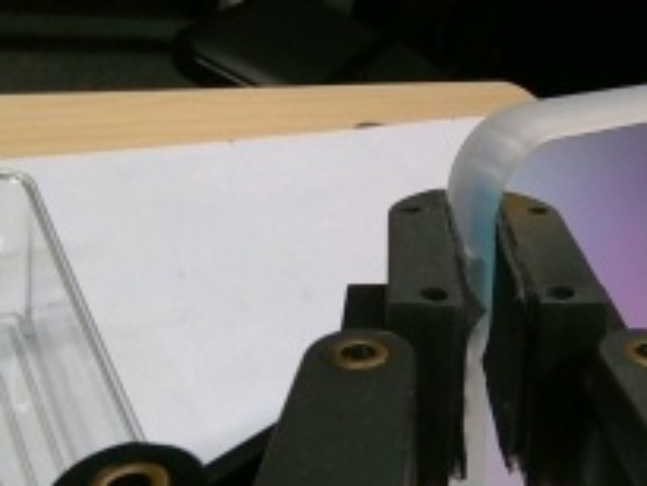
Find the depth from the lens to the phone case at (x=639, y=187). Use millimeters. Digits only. 150
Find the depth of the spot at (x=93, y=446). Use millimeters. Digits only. 277
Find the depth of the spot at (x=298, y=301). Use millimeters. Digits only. 365
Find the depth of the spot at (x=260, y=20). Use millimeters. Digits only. 1158
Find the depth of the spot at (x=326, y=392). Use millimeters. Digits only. 69
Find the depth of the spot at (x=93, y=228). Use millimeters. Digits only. 371
